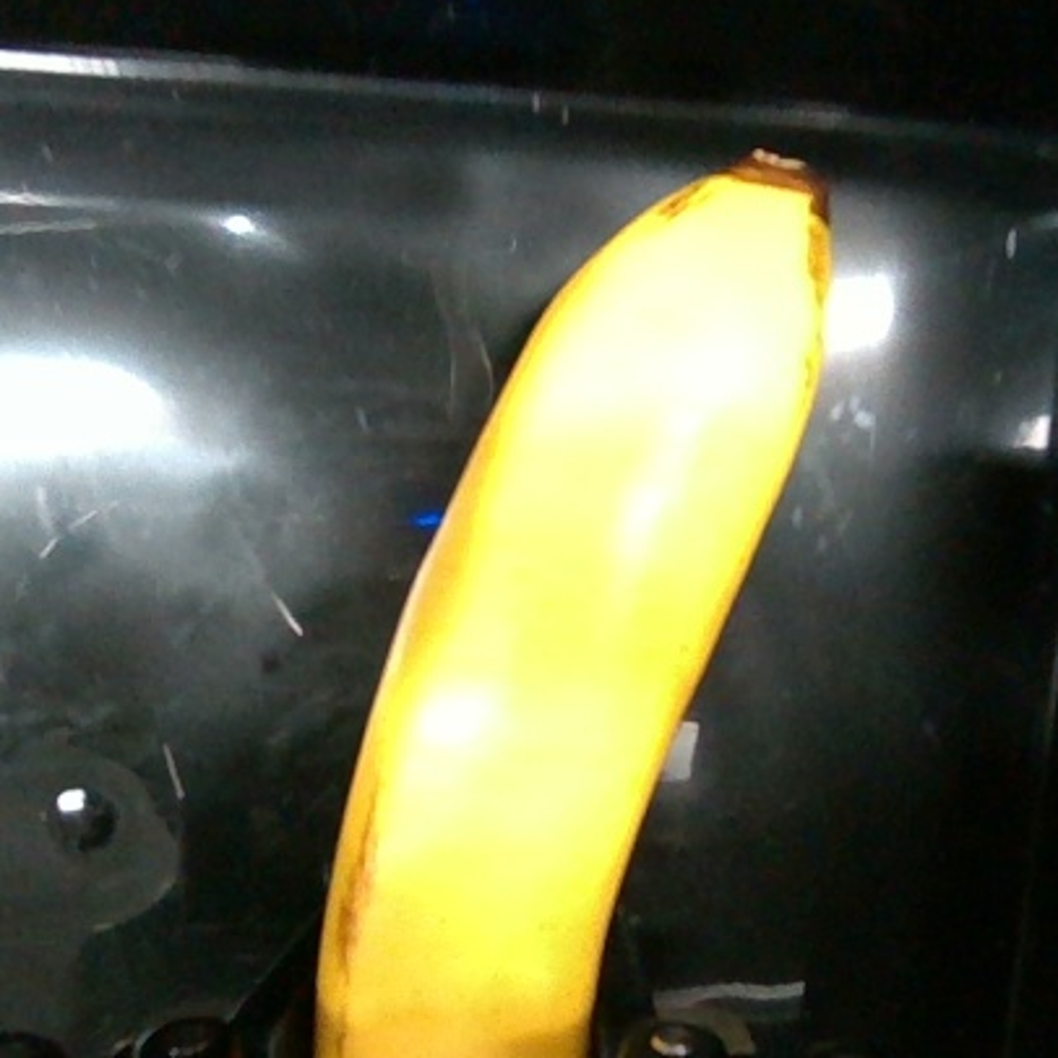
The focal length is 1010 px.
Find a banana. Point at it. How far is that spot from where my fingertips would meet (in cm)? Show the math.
Where the fingertips would meet: at (466, 995), depth ≈ 16.4 cm
Banana: at (574, 681), depth ≈ 10.9 cm
Ahead = object depth - fingertip depth = 10.9 - 16.4 = -5.5 cm
Right of the fingertips ≈ 1.5 cm
Down from the fingertips ≈ -5.5 cm
Straight-line distance = sqrt(ahead^2 + right^2 + down^2) = sqrt((-5.5)^2 + 1.5^2 + (-5.5)^2) = 7.9 cm
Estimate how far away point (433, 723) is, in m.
0.109
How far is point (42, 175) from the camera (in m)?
0.140
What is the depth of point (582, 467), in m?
0.108
